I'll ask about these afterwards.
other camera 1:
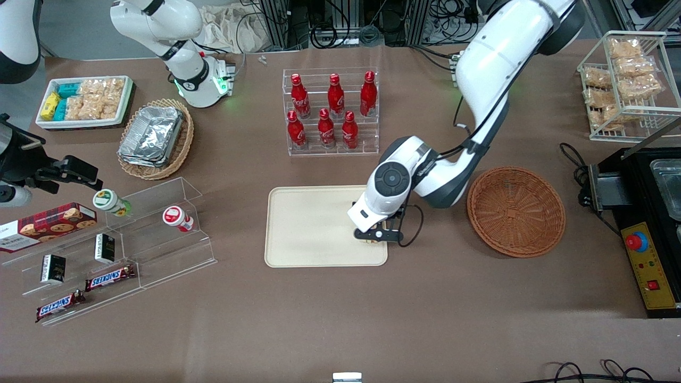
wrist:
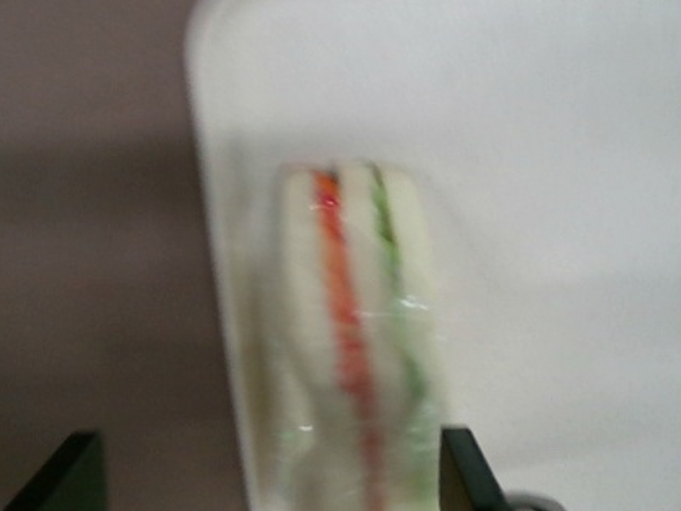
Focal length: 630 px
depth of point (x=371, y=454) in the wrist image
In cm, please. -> ~19 cm.
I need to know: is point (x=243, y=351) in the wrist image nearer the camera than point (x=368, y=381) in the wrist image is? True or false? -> False.
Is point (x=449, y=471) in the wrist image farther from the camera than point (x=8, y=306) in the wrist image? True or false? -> False.
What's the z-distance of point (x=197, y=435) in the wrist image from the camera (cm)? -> ~27 cm.
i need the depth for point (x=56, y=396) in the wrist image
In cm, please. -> ~27 cm.
